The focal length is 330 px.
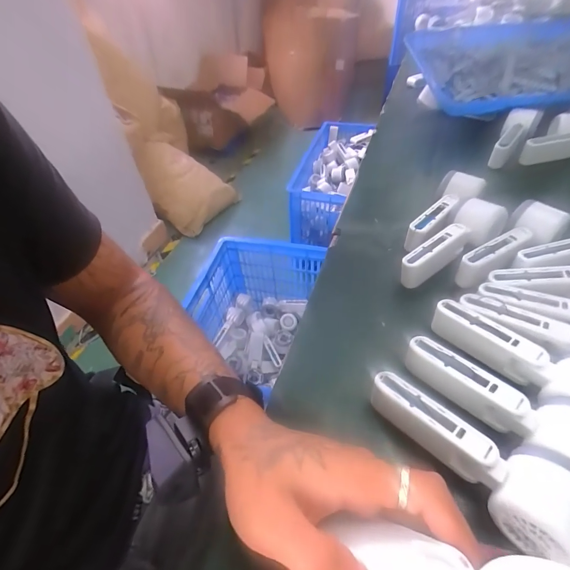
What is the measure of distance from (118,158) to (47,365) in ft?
4.643

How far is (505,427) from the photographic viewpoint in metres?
0.284

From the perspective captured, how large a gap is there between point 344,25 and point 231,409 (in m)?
1.511

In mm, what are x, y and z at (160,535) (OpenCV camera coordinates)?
(-132, 266, 351)

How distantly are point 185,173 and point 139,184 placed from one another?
0.692 feet

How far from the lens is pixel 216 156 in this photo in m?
1.871

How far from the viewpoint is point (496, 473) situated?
24.0 centimetres

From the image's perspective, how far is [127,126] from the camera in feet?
4.656

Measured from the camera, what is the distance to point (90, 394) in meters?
0.374

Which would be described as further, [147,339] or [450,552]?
[147,339]

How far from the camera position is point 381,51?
1.613 m

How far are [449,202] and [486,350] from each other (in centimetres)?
21.8

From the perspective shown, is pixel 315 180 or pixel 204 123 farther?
pixel 204 123

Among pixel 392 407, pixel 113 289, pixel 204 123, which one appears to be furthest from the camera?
pixel 204 123

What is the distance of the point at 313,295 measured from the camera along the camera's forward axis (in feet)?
1.414

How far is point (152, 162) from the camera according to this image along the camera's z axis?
1516 mm

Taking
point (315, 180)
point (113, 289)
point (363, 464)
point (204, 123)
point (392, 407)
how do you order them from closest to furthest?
point (363, 464)
point (392, 407)
point (113, 289)
point (315, 180)
point (204, 123)

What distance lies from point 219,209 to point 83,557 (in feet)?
4.874

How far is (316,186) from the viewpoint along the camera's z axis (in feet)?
4.056

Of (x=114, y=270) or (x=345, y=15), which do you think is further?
(x=345, y=15)

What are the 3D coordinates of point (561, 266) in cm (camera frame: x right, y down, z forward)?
(30.2, -2.1, 35.9)

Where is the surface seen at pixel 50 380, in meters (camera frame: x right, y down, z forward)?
(-0.193, 0.079, 0.271)

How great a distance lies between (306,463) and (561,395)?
226 millimetres
